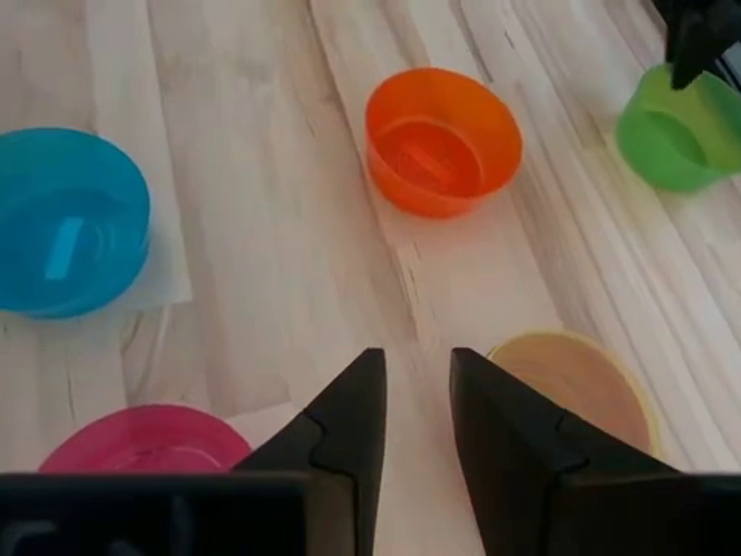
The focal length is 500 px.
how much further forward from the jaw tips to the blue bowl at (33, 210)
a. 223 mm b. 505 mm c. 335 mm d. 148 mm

a

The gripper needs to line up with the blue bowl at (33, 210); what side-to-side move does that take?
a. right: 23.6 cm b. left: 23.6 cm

b

